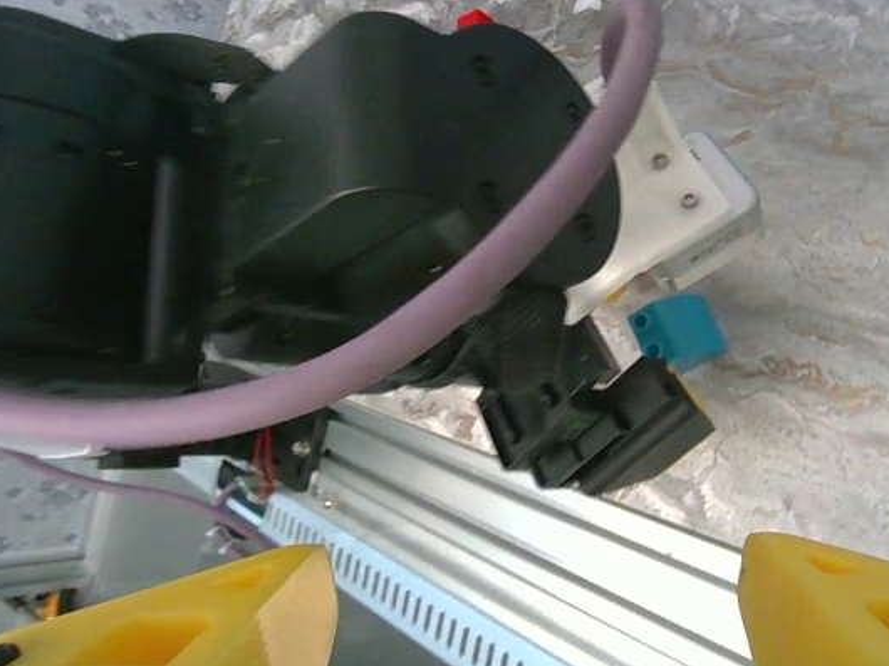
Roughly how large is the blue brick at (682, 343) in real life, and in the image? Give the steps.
Actual size: about 3.7 cm
Endpoints: (661, 300), (695, 368)
Size in pixels = sqrt((695 - 661)^2 + (368 - 300)^2) = 76 px
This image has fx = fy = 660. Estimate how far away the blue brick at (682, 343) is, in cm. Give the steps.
Distance = focal length * actual size / size in pixels = 660 * 3.7 / 76 = 32.1 cm
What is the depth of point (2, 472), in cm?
69.0
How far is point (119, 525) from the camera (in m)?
0.713
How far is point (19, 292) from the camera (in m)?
0.120
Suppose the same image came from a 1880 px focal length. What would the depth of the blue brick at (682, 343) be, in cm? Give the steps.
Distance = focal length * actual size / size in pixels = 1880 * 3.7 / 76 = 91.5 cm
